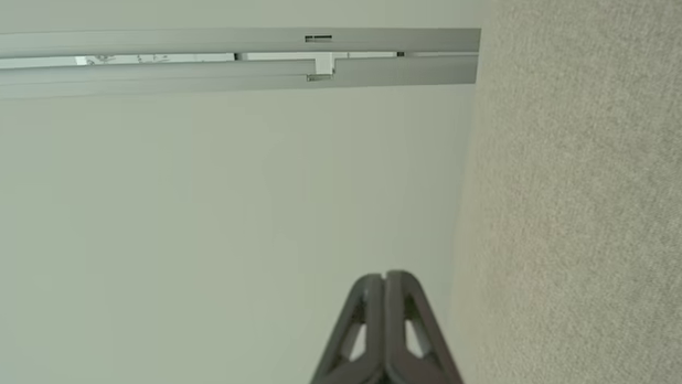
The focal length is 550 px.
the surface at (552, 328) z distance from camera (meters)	0.290
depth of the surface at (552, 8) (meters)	0.297
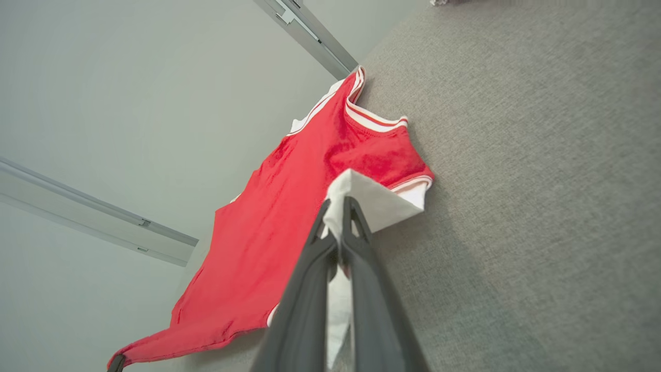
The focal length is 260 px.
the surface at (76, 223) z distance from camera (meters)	0.932
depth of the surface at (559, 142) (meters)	0.133
